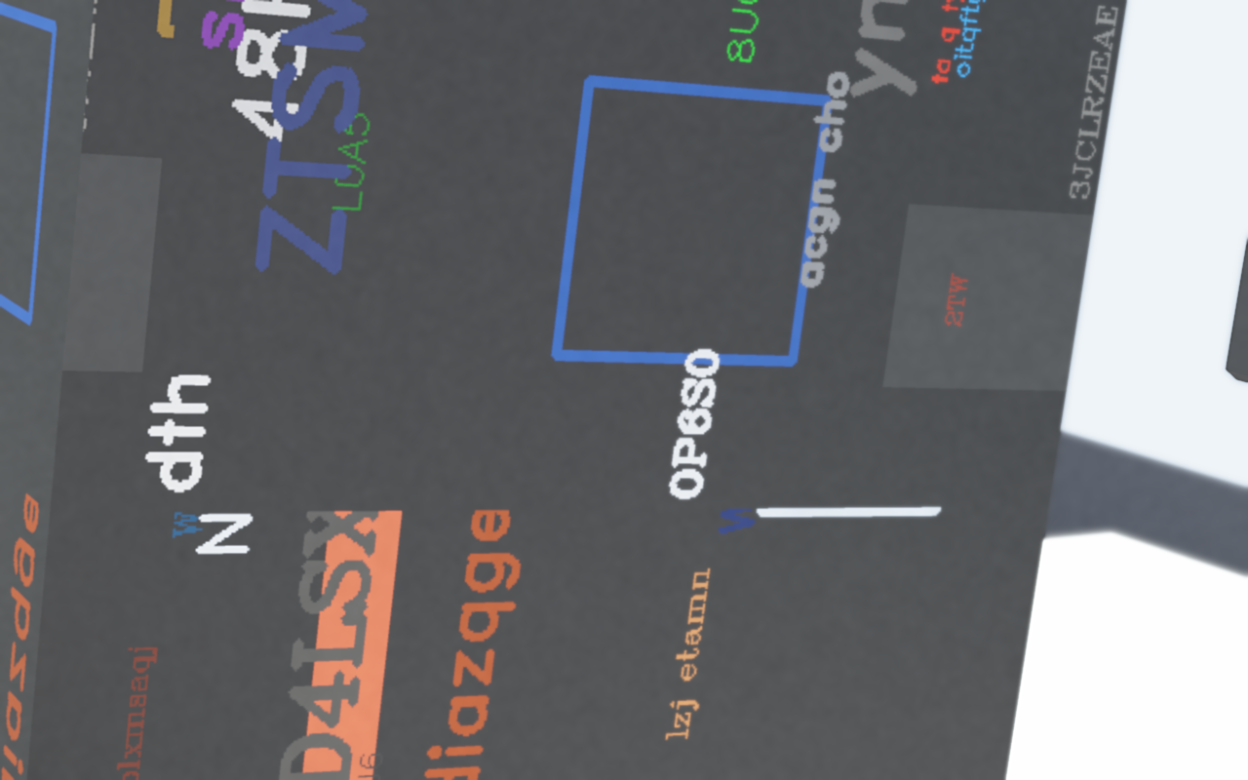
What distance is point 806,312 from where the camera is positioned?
0.404 metres

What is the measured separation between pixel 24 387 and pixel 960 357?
0.469ft

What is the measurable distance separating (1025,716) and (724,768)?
21.6 centimetres

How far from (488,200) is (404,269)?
0.61 inches

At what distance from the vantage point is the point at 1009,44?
41.1cm

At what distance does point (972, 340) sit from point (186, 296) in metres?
0.128

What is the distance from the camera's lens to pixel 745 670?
413 mm

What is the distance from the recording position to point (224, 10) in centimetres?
35.0

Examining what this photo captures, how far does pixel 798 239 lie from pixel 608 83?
1.58 inches

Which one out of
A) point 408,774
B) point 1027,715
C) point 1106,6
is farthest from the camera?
point 1027,715

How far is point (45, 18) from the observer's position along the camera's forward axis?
359 millimetres

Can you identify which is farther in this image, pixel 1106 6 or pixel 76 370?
pixel 1106 6

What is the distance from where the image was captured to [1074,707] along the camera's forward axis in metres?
0.629

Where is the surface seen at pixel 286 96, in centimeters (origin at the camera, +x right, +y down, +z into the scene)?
(-4.4, -3.8, 35.7)

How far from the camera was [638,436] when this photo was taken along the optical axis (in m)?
0.395

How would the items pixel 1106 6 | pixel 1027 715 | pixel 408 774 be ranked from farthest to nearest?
pixel 1027 715
pixel 1106 6
pixel 408 774

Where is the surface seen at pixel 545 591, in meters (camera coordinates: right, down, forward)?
(-0.011, 0.029, 0.393)

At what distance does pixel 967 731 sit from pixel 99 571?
0.490 ft

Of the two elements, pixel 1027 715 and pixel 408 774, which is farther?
pixel 1027 715

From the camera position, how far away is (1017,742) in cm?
59.6

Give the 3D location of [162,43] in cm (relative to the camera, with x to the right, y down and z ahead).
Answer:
(-5.9, -4.4, 34.7)

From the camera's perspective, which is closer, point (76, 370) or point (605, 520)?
point (76, 370)

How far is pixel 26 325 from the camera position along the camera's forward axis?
0.364m
